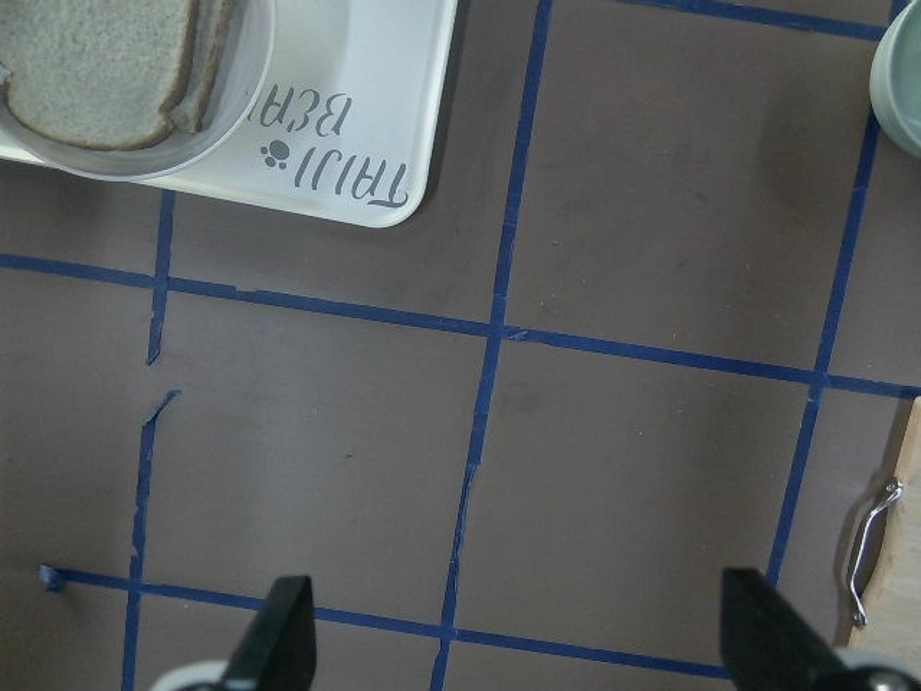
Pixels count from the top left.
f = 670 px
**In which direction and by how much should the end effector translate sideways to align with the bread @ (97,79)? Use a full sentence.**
I need to move sideways to line up with the bread @ (97,79), and the move is 244 millimetres left.

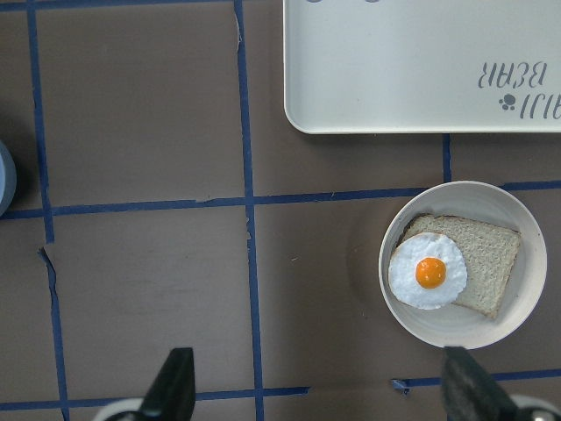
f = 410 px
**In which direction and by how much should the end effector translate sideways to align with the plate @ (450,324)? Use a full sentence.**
I need to move sideways to line up with the plate @ (450,324), and the move is 193 millimetres right.

